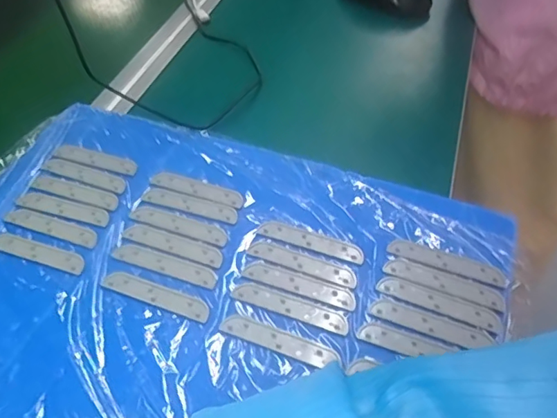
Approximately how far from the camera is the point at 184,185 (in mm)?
410

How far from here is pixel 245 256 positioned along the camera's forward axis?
0.361 m

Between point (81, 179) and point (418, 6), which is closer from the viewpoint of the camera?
point (81, 179)

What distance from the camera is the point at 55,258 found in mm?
365

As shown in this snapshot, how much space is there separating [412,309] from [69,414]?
21.4 centimetres

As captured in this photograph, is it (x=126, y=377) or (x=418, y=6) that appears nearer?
(x=126, y=377)

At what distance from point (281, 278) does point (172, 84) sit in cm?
25.2

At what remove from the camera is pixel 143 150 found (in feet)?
1.442

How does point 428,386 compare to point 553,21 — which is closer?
point 428,386

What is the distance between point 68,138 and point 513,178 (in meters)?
0.597

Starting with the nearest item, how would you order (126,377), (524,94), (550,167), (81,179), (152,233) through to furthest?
(126,377) < (152,233) < (81,179) < (524,94) < (550,167)

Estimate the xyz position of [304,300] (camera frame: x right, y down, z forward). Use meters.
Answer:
(0.017, 0.059, 0.338)

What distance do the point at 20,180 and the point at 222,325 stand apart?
217 mm

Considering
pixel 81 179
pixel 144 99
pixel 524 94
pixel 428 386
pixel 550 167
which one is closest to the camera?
pixel 428 386

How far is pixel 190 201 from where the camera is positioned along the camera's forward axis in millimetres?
398

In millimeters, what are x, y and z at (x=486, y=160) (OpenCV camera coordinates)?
(293, -68, 730)

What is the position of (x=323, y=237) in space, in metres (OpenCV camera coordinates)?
(0.032, 0.020, 0.373)

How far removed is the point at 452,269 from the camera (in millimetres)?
351

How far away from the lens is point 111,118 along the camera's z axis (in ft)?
1.551

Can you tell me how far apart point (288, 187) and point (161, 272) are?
11.7 cm

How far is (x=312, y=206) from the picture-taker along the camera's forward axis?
0.389 m

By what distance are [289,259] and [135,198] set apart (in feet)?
0.437

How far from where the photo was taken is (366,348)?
314 millimetres
